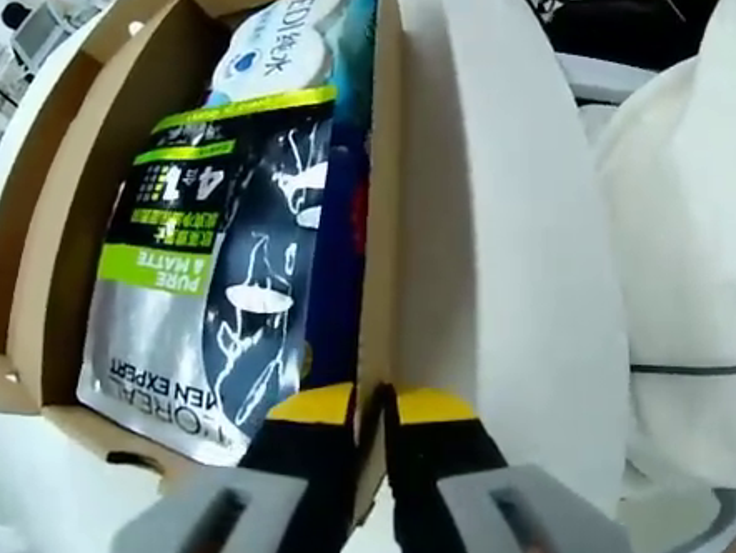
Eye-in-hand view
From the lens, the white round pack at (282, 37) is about 6.2 inches away.
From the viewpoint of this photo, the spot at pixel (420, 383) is 6.5 inches away.
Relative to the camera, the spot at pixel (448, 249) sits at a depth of 7.0 inches.
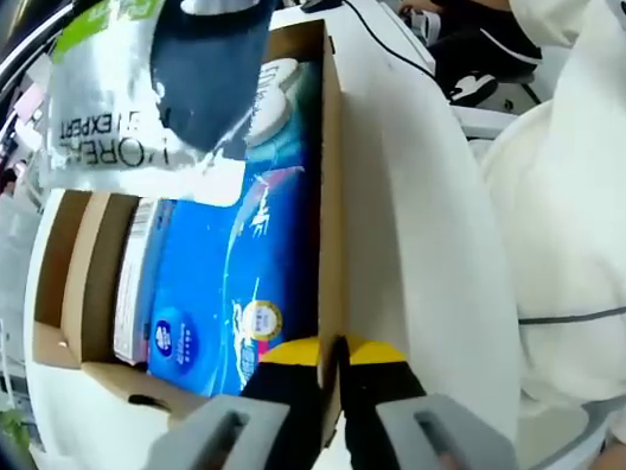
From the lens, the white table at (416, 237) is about 6.6 inches away.
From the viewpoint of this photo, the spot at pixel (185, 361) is 4.3 inches away.
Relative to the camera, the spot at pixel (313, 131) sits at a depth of 6.2 inches.
